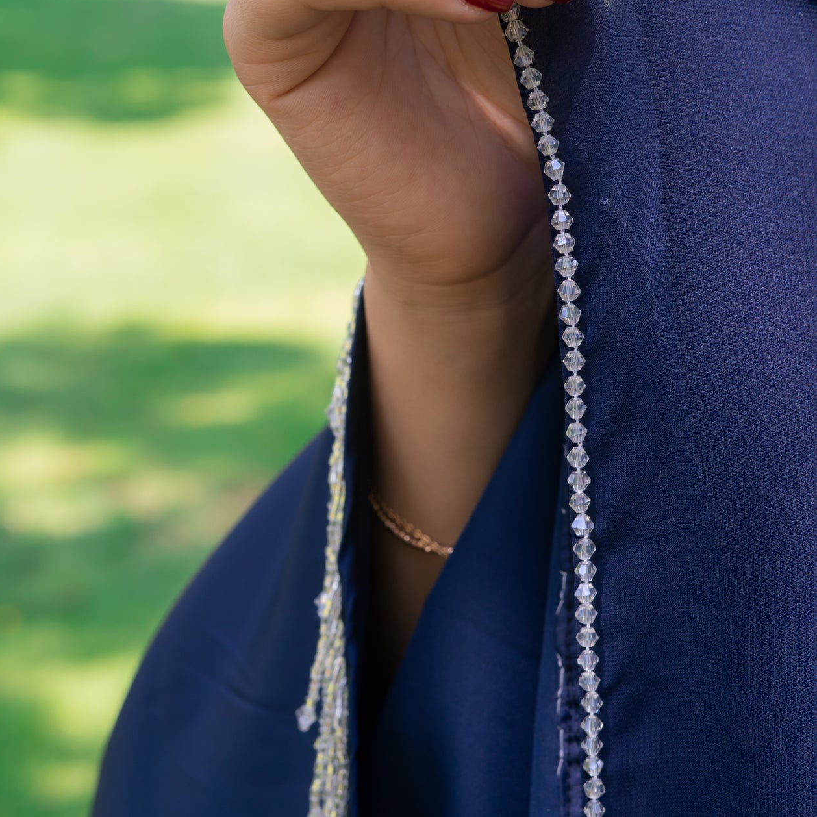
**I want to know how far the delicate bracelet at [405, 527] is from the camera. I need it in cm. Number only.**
45.5

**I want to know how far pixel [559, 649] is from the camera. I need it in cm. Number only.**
38.9

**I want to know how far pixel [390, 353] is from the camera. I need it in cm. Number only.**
44.8

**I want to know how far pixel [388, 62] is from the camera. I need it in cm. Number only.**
41.8

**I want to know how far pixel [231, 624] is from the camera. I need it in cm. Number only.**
48.4

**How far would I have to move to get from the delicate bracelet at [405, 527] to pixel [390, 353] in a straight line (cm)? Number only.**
4.3

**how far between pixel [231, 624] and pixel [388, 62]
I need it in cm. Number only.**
15.7

